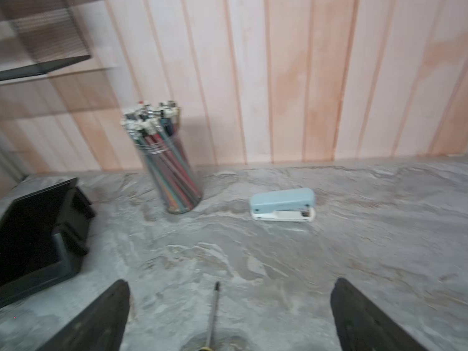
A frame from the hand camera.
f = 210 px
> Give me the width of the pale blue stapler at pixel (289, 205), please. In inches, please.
2.0
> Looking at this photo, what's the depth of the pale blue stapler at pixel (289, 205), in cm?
33.5
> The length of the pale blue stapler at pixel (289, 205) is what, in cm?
10.2
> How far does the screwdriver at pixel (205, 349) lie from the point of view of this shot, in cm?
23.3
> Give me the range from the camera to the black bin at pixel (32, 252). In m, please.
0.399
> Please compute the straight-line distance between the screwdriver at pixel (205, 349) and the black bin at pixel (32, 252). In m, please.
0.388
